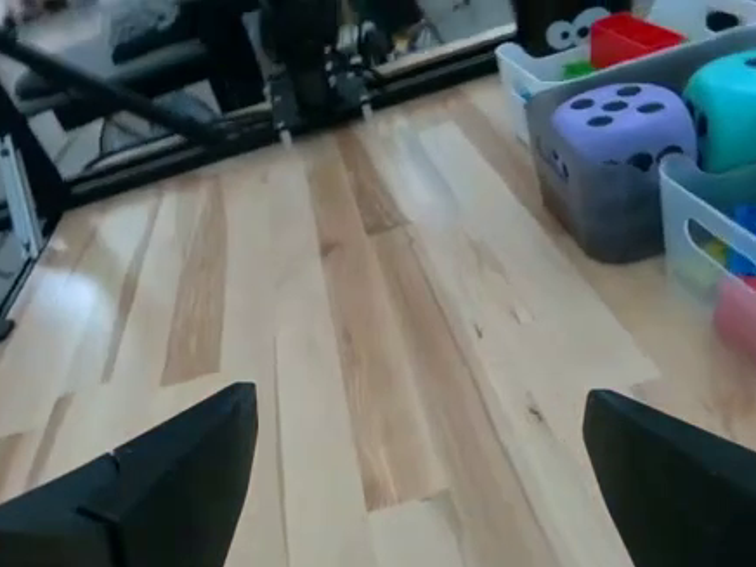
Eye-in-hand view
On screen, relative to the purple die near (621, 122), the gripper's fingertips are lower.
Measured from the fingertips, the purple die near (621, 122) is 322 mm away.
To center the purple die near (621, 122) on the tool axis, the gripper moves 149 mm to the right and 44 mm up.
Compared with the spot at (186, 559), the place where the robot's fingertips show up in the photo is higher.
